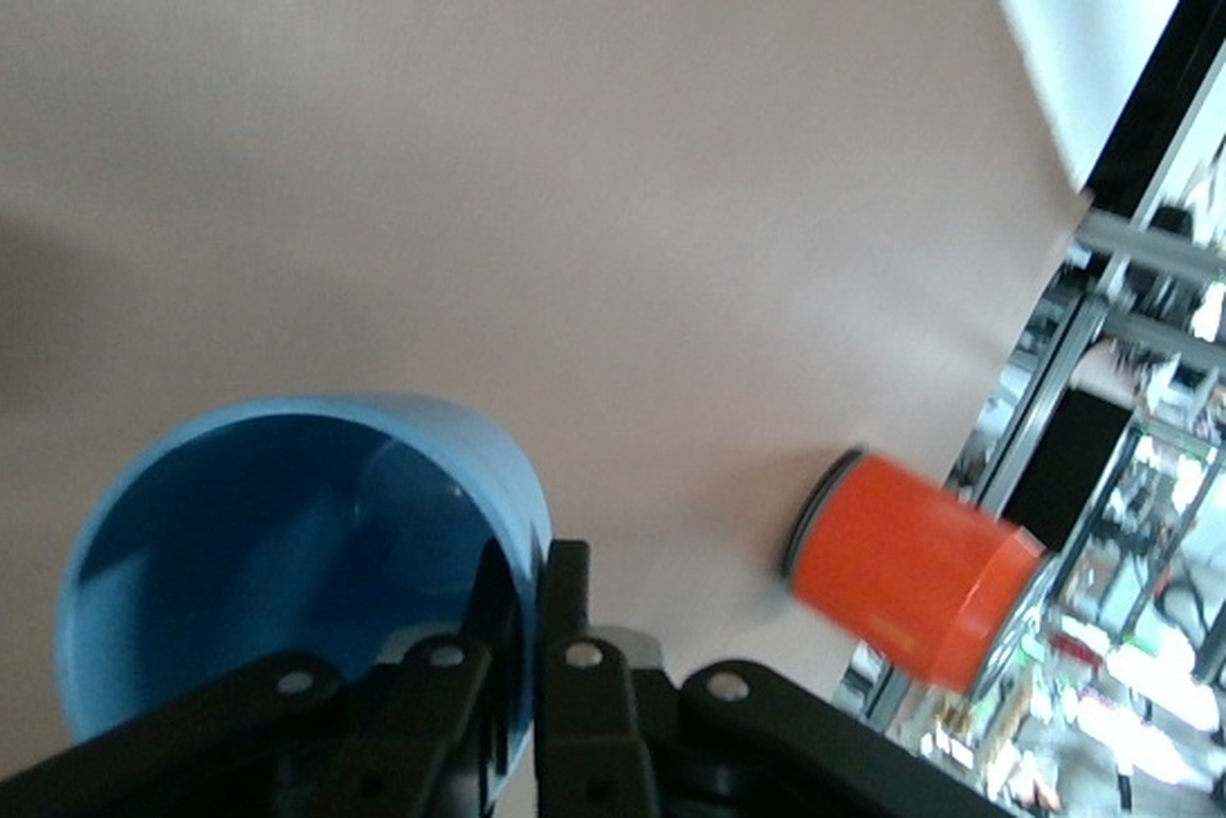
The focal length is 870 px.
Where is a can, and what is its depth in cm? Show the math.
Position in the image: (910, 567)
Edges: (874, 650), (956, 495)
Size in pixels = sqrt((956 - 874)^2 + (650 - 495)^2) = 175 px
Real size ≈ 16.6 cm
Depth = focal length * real size / size in pixels = 870 * 16.6 / 175 = 82.5 cm
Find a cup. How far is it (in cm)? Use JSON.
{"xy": [295, 580], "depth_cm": 19.6}
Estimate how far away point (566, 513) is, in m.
0.536
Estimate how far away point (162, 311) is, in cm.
29.4
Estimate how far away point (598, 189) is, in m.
0.437
